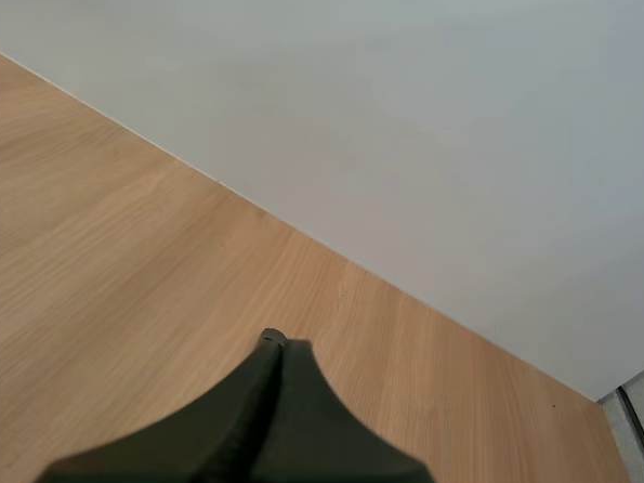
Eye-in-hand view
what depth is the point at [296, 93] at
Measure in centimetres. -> 46.9 centimetres
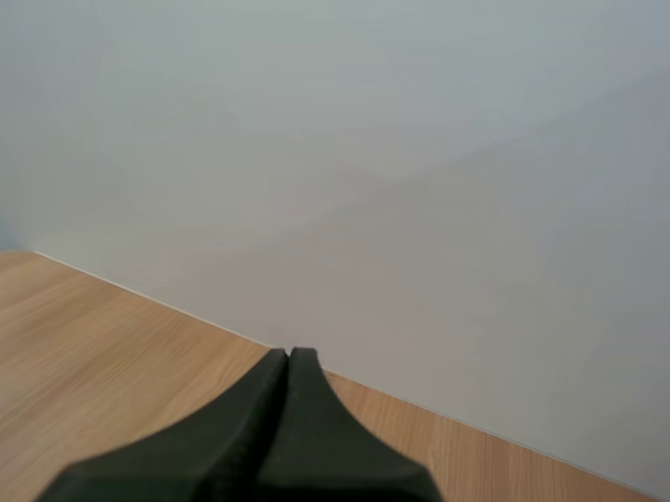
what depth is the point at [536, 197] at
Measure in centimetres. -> 34.3 centimetres
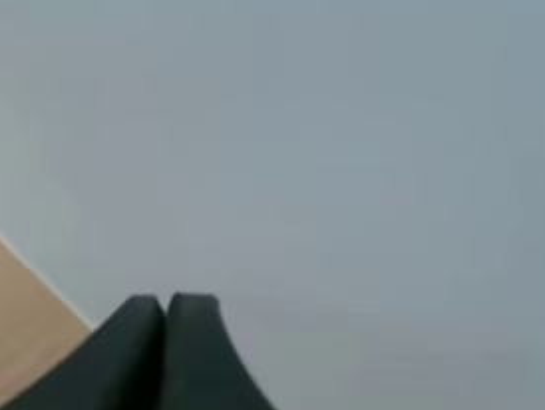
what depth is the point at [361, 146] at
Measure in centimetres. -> 26.4 centimetres
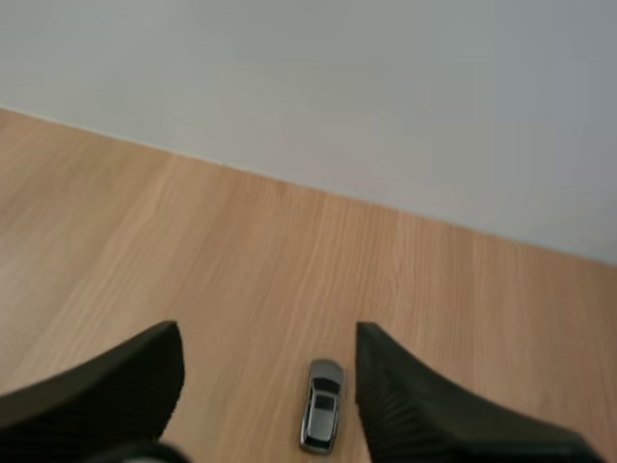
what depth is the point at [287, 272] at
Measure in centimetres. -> 35.2 centimetres
